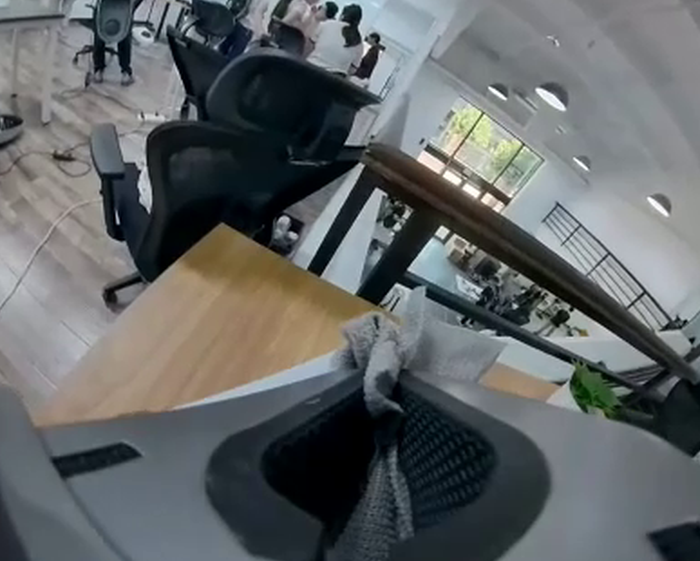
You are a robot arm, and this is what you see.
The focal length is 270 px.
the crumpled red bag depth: no crumpled red bag visible
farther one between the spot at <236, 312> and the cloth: the spot at <236, 312>
